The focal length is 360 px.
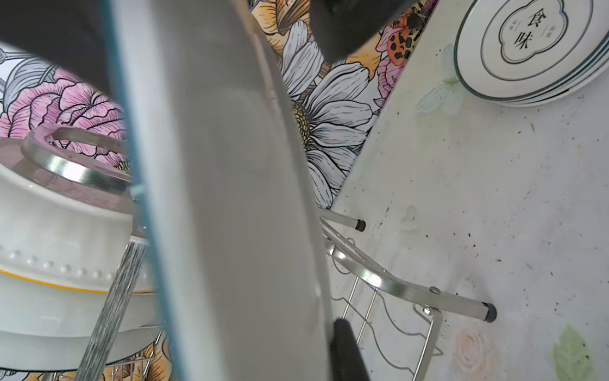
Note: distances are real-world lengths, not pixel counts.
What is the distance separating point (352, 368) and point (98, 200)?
9.23 inches

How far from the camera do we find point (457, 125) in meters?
0.464

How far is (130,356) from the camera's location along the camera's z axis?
0.922 ft

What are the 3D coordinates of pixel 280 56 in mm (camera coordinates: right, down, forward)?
(-37, -194, 546)

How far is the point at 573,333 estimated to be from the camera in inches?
12.15

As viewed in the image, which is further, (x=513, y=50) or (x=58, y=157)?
(x=513, y=50)

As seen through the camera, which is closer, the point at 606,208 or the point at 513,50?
the point at 606,208

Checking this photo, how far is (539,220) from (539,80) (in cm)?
13.1

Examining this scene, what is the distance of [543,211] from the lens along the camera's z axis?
1.141 feet

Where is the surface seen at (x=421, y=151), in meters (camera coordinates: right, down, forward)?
(0.164, -0.053, 0.507)

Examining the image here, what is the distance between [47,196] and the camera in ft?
0.790

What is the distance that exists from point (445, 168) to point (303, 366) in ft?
1.426

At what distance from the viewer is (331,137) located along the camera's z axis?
63.3cm

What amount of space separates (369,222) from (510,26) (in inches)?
12.19

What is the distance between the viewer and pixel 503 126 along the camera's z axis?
0.405 m

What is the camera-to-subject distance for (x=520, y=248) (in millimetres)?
360
